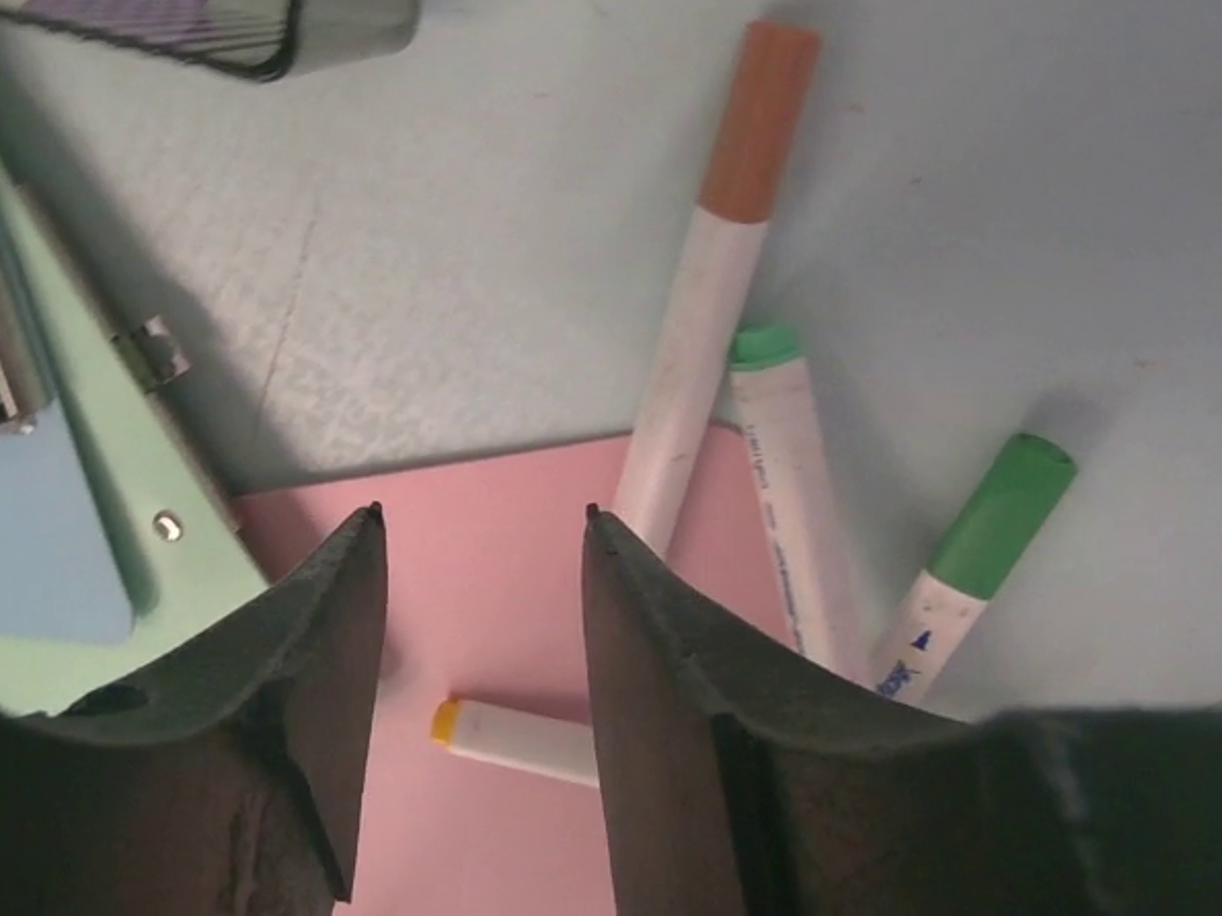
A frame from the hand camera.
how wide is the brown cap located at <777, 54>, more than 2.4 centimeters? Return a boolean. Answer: False
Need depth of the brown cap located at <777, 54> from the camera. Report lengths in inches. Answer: About 5.3 inches
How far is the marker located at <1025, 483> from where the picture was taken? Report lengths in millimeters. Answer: About 154 millimeters
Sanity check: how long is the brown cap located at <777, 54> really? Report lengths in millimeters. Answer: About 30 millimeters
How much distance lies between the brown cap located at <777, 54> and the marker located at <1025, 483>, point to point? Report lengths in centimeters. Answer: About 8.6 centimeters
